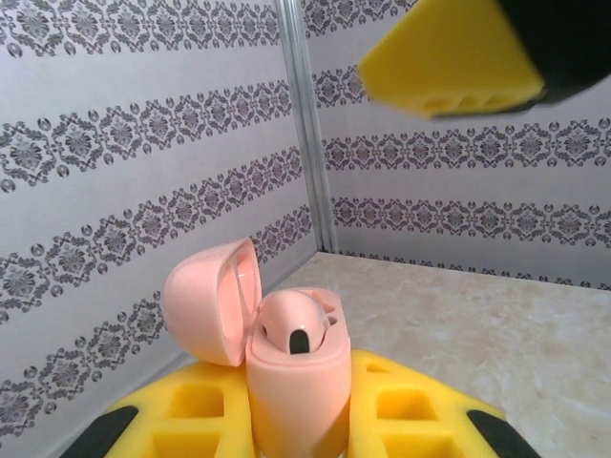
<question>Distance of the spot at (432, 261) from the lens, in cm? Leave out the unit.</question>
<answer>77.0</answer>
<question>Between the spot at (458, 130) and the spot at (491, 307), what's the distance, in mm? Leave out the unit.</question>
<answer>302</answer>
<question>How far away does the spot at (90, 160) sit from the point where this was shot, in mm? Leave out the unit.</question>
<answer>477</answer>
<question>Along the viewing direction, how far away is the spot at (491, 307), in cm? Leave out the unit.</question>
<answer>55.8</answer>
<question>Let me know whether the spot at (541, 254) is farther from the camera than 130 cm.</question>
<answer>No</answer>
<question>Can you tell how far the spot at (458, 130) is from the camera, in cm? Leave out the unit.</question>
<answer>64.4</answer>
